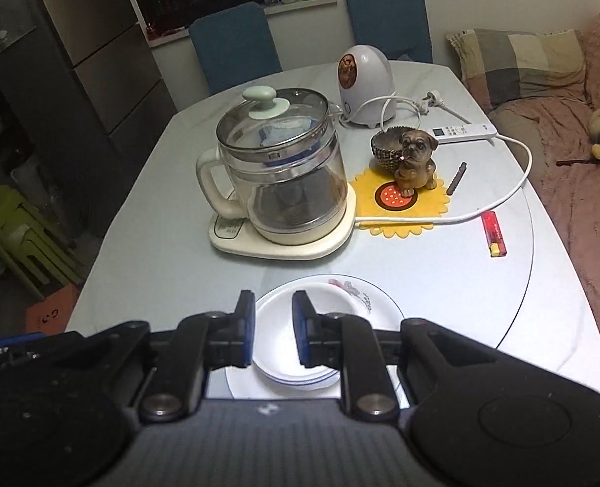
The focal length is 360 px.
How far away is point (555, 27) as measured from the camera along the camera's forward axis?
1.251 metres

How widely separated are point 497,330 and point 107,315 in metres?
0.589

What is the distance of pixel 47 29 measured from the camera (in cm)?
95.9

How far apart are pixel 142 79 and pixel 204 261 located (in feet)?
4.432

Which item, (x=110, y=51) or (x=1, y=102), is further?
(x=1, y=102)

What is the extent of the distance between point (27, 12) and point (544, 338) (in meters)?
1.752

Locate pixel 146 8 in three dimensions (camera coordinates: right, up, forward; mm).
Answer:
(-772, 1195, 1469)

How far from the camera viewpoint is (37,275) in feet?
4.741

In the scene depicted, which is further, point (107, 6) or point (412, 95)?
point (107, 6)

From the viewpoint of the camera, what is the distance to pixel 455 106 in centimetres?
76.1

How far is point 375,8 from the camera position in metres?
1.333

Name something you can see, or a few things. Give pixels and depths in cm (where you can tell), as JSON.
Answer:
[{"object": "plate", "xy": [378, 306], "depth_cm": 41.1}, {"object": "bowls", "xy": [289, 343]}]

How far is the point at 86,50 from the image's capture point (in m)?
1.139

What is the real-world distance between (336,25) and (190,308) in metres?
1.483

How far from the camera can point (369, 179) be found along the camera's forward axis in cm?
63.0

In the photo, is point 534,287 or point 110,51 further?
point 110,51

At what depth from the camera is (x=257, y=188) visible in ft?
1.483

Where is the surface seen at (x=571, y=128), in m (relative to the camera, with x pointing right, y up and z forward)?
(1.130, 0.434, 1.143)
